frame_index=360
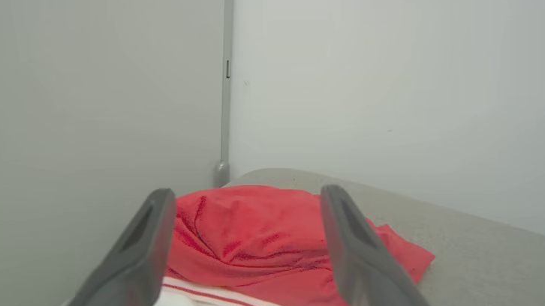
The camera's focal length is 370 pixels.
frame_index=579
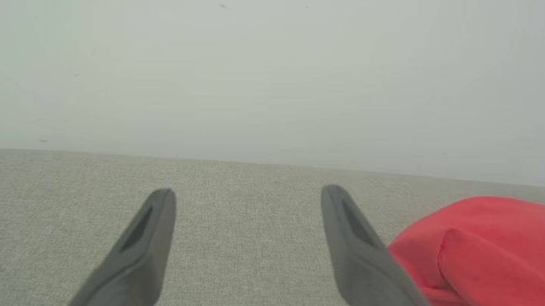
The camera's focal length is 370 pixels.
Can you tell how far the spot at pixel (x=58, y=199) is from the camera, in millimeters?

321 millimetres

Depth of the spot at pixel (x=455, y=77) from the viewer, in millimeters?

586 millimetres

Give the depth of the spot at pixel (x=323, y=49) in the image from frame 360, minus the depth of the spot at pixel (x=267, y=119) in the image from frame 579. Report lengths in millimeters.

101 millimetres

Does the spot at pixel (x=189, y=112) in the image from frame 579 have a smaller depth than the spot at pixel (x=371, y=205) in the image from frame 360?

No

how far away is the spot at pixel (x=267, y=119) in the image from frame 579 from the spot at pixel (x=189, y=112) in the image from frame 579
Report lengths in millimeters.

120 millimetres

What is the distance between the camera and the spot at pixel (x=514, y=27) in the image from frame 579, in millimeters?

562 millimetres

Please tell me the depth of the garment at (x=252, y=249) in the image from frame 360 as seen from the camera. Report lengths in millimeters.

296 millimetres

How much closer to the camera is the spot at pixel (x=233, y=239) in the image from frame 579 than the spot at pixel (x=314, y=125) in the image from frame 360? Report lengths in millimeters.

442 millimetres

